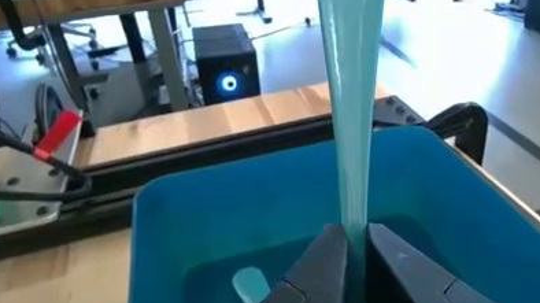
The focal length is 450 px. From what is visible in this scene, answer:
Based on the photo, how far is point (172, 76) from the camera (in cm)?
135.8

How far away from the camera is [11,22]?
3.905ft

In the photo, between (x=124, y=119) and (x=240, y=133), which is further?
(x=124, y=119)

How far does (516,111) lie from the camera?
2.036m

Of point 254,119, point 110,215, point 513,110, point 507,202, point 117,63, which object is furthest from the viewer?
point 117,63

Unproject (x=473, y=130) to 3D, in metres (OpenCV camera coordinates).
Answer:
(0.173, -0.018, 0.363)

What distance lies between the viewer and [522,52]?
8.692ft

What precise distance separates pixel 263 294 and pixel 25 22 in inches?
48.03

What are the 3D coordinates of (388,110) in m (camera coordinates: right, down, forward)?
(0.108, -0.037, 0.399)

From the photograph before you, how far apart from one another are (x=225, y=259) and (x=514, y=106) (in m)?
2.188

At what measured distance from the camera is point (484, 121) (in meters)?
0.363

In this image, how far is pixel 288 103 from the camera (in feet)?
1.615

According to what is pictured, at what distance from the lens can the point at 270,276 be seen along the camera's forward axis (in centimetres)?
28.0

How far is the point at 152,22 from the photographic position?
4.242 ft

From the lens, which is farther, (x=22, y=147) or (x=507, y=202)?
(x=22, y=147)

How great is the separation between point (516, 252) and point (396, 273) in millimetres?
168

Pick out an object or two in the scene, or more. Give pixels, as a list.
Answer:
- teal fork (348, 92)

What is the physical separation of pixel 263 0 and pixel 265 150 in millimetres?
3976
